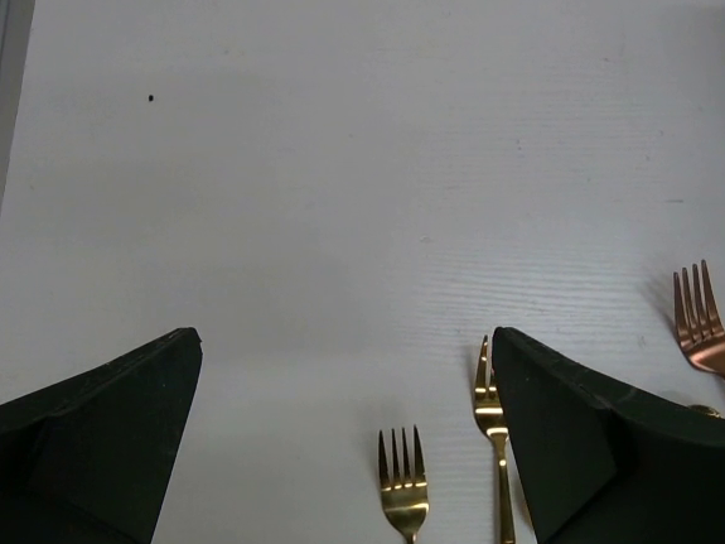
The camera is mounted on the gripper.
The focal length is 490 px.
pixel [691, 234] distance from viewpoint ... 11.2 in
sensor-to-pixel [368, 299] distance ... 10.8 in
camera-to-pixel [230, 67] distance ... 12.1 in
pixel [409, 202] distance from lens ... 11.4 in
